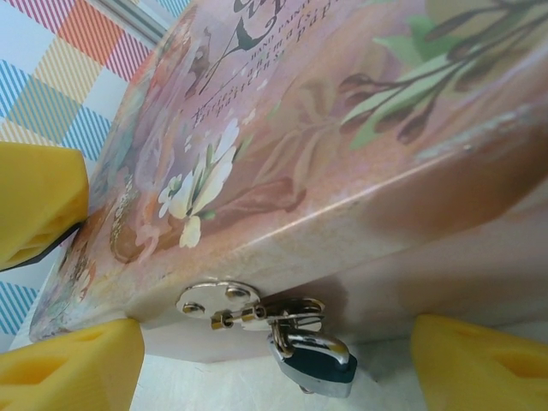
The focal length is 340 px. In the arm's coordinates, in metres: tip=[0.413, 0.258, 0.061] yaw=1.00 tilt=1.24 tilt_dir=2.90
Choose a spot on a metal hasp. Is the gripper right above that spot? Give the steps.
Metal hasp: pixel (219, 301)
Spot straight below the gripper: (275, 333)
Offset right in the picture ≈ 0.010 m (measured in the arm's xy plane; from this camera angle, the point appears left of the landing spot)
Offset up in the picture ≈ -0.002 m
Picture right, in the arm's axes = (cos(yaw), sin(yaw)) = (cos(1.00), sin(1.00)) = (0.540, 0.841)
Picture up, in the arm's axes = (-sin(yaw), cos(yaw)) = (-0.841, 0.540)
Move = offset right * picture right + offset up * picture up = 0.010 * (0.540, 0.841) + (-0.002) * (-0.841, 0.540) = (0.007, 0.007) m
Target = tip + move = (0.413, 0.258) + (0.007, 0.007) = (0.420, 0.265) m
Distance to move = sqrt(0.007^2 + 0.007^2) = 0.010 m
Lined up (within 0.02 m)? 0.010 < 0.02, so yes
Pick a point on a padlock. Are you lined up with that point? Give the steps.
Padlock: pixel (315, 364)
Spot straight below the gripper: (275, 333)
Offset right in the picture ≈ 0.004 m
Offset up in the picture ≈ -0.007 m
Picture right, in the arm's axes = (cos(yaw), sin(yaw)) = (cos(1.00), sin(1.00)) = (0.540, 0.841)
Picture up, in the arm's axes = (-sin(yaw), cos(yaw)) = (-0.841, 0.540)
Move = offset right * picture right + offset up * picture up = 0.004 * (0.540, 0.841) + (-0.007) * (-0.841, 0.540) = (0.008, 0.000) m
Target = tip + move = (0.413, 0.258) + (0.008, 0.000) = (0.421, 0.258) m
Distance to move = sqrt(0.008^2 + 0.000^2) = 0.008 m
Lined up (within 0.02 m)? 0.008 < 0.02, so yes
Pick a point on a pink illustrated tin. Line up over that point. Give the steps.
Pink illustrated tin: pixel (342, 128)
Spot straight below the gripper: (275, 333)
Offset right in the picture ≈ 0.050 m
Offset up in the picture ≈ 0.012 m
Picture right, in the arm's axes = (cos(yaw), sin(yaw)) = (cos(1.00), sin(1.00)) = (0.540, 0.841)
Picture up, in the arm's axes = (-sin(yaw), cos(yaw)) = (-0.841, 0.540)
Move = offset right * picture right + offset up * picture up = 0.050 * (0.540, 0.841) + 0.012 * (-0.841, 0.540) = (0.017, 0.049) m
Target = tip + move = (0.413, 0.258) + (0.017, 0.049) = (0.430, 0.307) m
Distance to move = sqrt(0.017^2 + 0.049^2) = 0.052 m
Lined up already (within 0.02 m)? 0.052 >= 0.02, so no
